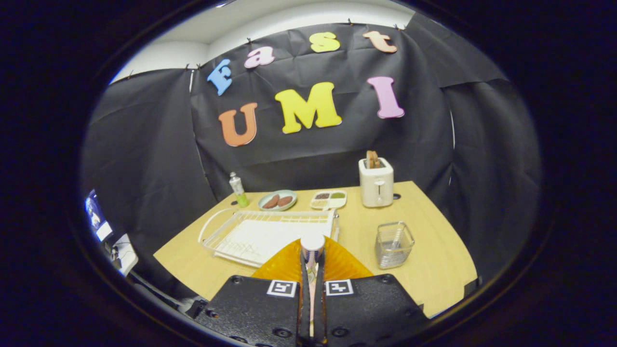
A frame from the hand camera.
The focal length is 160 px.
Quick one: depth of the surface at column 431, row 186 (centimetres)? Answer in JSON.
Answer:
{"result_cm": 83}
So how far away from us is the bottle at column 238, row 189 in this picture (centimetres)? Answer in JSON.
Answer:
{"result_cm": 71}
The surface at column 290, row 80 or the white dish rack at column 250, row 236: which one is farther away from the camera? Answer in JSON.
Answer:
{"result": "surface at column 290, row 80"}
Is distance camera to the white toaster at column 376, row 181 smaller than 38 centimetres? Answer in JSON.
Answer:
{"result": false}
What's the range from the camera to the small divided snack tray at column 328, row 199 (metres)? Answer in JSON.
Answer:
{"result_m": 0.70}
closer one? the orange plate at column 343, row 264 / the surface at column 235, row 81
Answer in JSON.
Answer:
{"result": "orange plate at column 343, row 264"}
